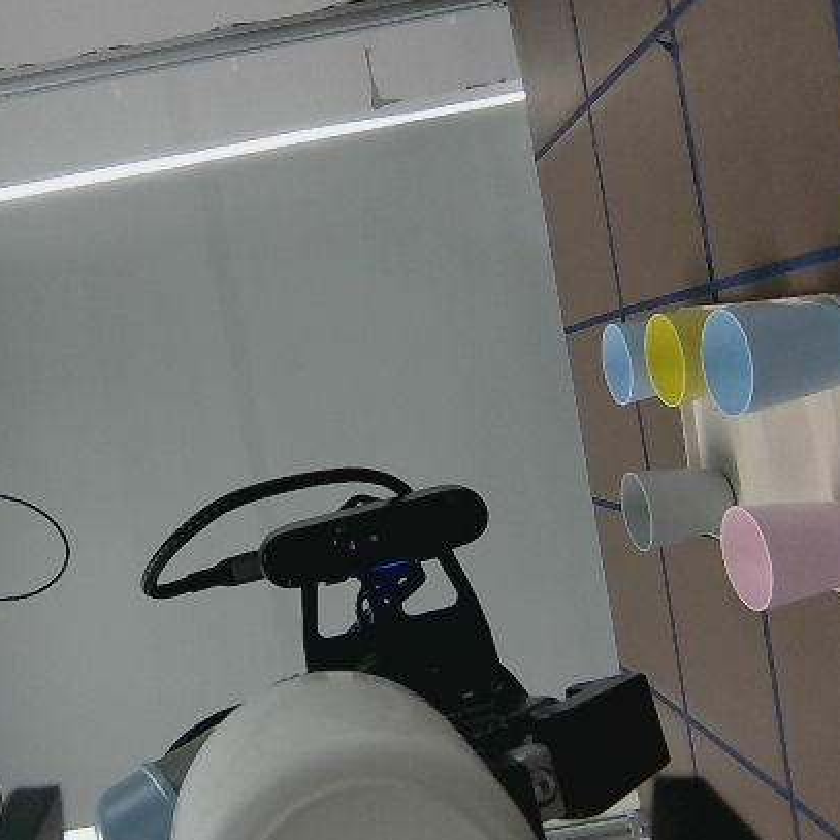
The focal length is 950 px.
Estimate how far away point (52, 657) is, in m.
2.346
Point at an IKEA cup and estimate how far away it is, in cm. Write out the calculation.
Position in the image: (787, 552)
Edge pixels: (796, 505), (801, 598)
Span in the image = √((801 - 796)² + (598 - 505)²) = 93 px
Real span ≈ 6.5 cm
Distance = focal length × real span / span in the image = 950 × 6.5 / 93 = 66.4 cm
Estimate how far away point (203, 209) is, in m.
2.236
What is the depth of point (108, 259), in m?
2.256
